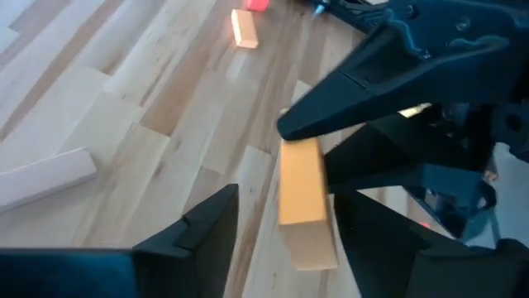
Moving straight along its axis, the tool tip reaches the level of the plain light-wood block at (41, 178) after 12.7 cm.
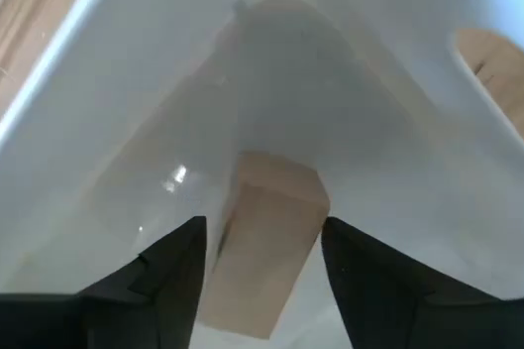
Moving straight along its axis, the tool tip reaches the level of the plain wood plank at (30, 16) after 2.5 cm.
